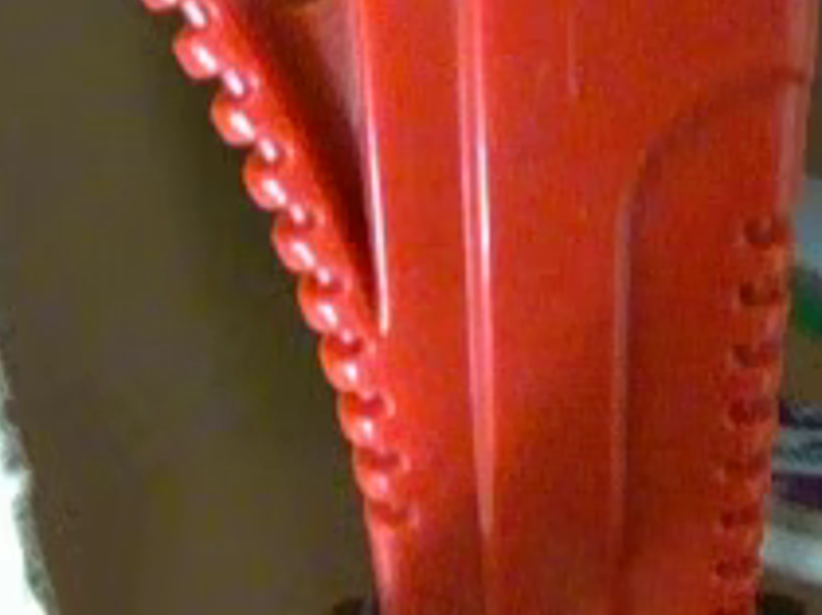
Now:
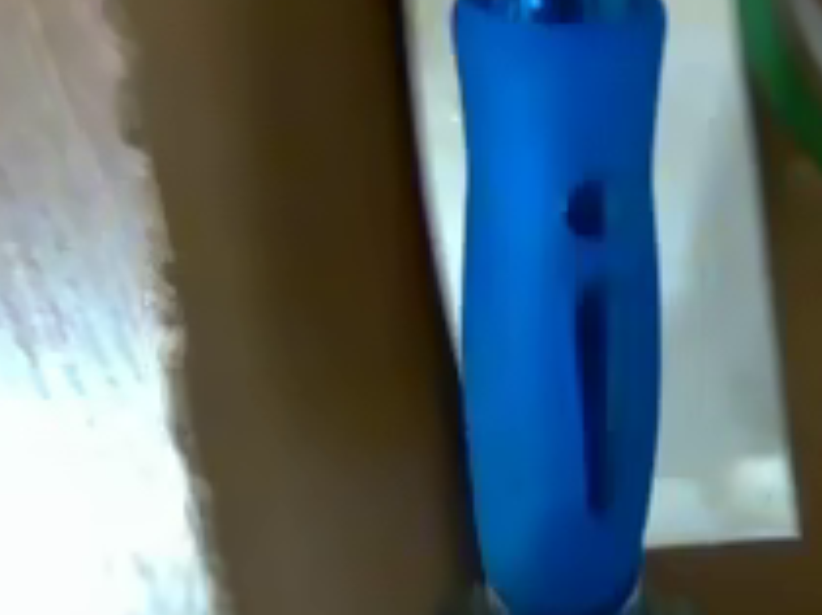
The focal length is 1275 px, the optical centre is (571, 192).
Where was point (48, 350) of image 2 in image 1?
out of view
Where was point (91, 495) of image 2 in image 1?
out of view
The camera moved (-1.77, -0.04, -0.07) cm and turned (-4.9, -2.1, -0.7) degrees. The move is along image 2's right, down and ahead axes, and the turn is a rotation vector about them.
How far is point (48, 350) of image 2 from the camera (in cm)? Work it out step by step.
Match in image 1: out of view, so can't triangulate
Depth ≈ 21.4 cm
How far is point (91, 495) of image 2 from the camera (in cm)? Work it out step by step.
Match in image 1: out of view, so can't triangulate
Depth ≈ 22.3 cm
